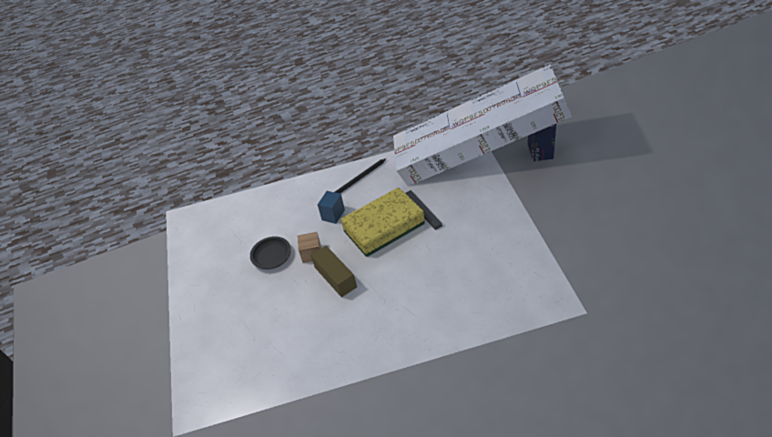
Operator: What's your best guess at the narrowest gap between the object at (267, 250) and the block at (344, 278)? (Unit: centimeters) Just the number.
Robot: 3.8
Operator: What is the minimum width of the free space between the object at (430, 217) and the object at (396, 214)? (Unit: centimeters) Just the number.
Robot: 0.5
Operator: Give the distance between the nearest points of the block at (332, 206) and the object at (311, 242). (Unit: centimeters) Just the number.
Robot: 4.2
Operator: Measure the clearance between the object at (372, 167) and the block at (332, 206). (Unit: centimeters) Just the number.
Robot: 0.8
